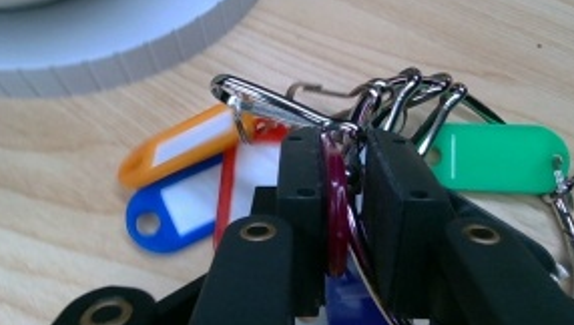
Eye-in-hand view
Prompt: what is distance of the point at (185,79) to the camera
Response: Along the camera's viewing axis, the point at (185,79) is 6.2 inches out.

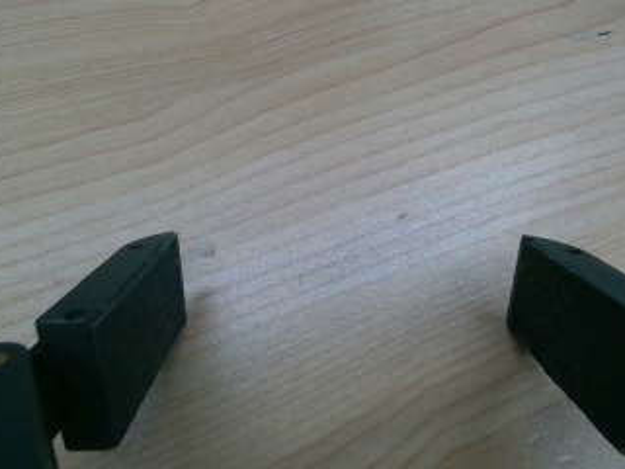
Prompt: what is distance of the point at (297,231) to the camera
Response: Along the camera's viewing axis, the point at (297,231) is 6.0 inches out.

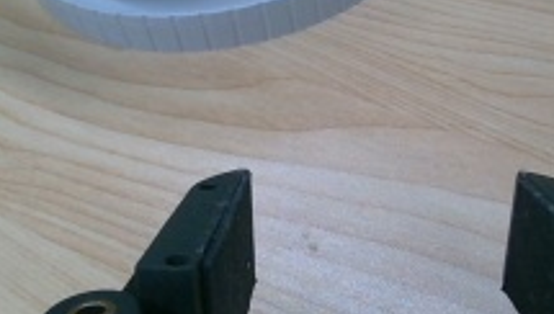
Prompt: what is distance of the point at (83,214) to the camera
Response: Along the camera's viewing axis, the point at (83,214) is 6.6 inches out.

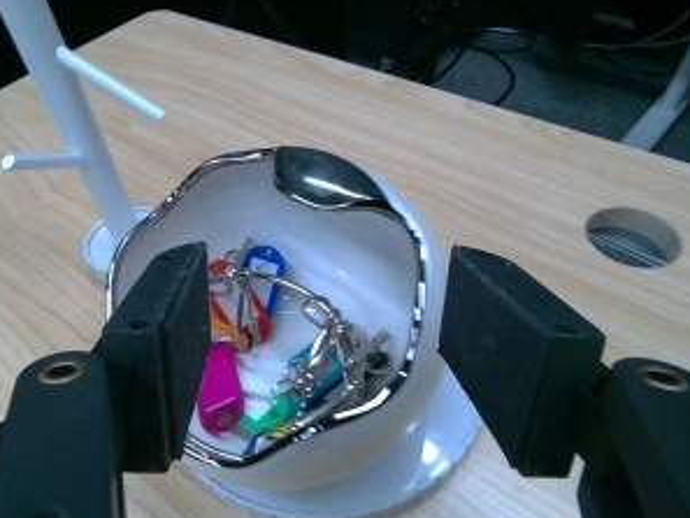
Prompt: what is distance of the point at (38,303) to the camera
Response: Along the camera's viewing axis, the point at (38,303) is 11.5 inches out.

